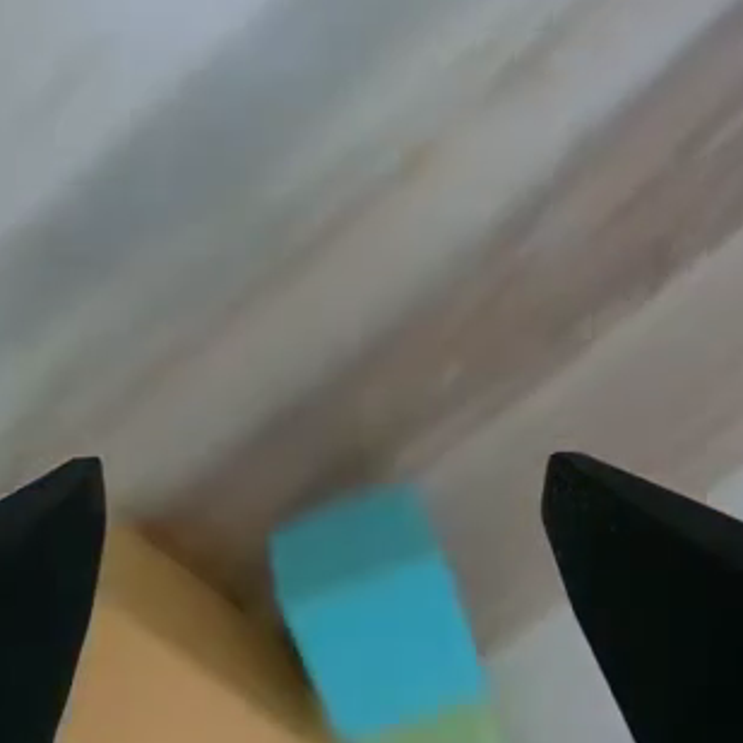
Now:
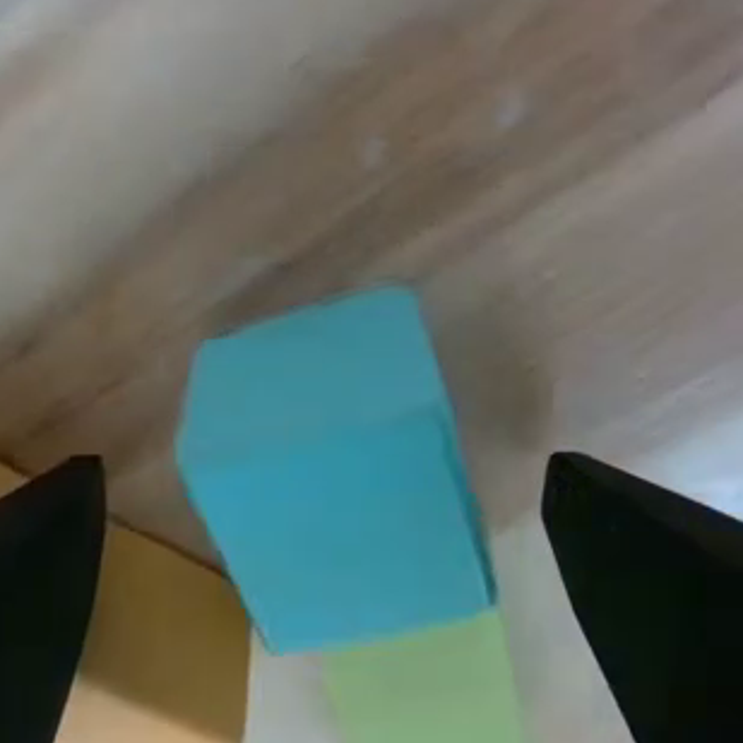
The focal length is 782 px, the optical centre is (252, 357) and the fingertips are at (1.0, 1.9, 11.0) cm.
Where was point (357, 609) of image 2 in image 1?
[404, 692]
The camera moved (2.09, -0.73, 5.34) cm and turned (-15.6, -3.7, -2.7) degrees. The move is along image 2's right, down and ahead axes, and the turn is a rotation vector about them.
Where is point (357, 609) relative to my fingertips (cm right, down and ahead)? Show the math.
Match in image 1: (404, 692)
Lens distortion: small
Corrected for the turn = (404, 692) rotated by (15.6, 3.7, 2.7) degrees = (434, 471)
Shift in y = 471 - 609 = -138 px
Pixels from centre = 471 - 357 = 114 px
Depth = (focal length × move down - pixels from centre × move ahead) / shift = (782 × (-0.73) - 114 × 5.34) / (-138) = (-570.86 - 608.76) / (-138) = -1179.62 / (-138) = 8.5 cm
Right of the camera = (x - centre x) × depth / focal length = (357 - 252) × 8.5 / 782 = 1.1 cm
Down from the camera = (y - centre y) × depth / focal length = (609 - 357) × 8.5 / 782 = 2.7 cm
From the fingertips = (right, down, depth) - fingertips = (1.1, 2.7, 8.5) - (1.0, 1.9, 11.0) = (0.1, 0.8, -2.5) cm
Between the fingers? maybe
